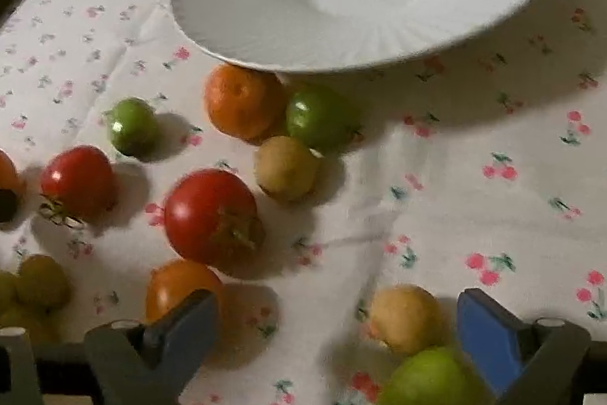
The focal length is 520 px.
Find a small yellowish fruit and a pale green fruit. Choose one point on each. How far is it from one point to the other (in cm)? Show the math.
Small yellowish fruit: at (405, 319), depth ≈ 16.6 cm
Pale green fruit: at (426, 391), depth ≈ 14.8 cm
Gap across the image ≈ 1.9 cm
Depth gap = 16.6 − 14.8 = 1.8 cm
Straight-line distance = √(gap across the image² + depth gap²) = √(1.9² + 1.8²) = 2.6 cm
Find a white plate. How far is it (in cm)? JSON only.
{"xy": [269, 12], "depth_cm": 27.2}
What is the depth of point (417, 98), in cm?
23.7
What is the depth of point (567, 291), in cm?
17.2
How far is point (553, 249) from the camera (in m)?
0.183
